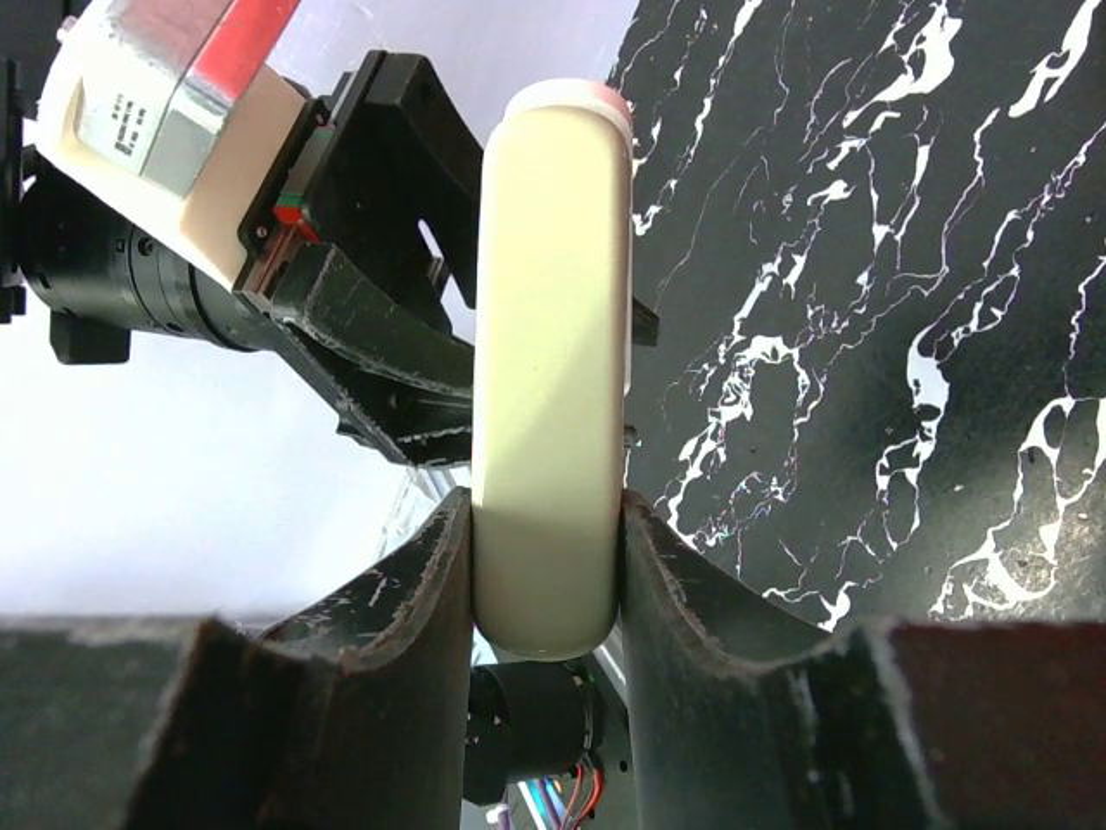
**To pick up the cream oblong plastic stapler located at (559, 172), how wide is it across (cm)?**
~2.8 centimetres

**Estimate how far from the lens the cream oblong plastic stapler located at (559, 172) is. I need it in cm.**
~12.4 centimetres

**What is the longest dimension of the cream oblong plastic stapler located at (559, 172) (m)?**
~0.111 metres

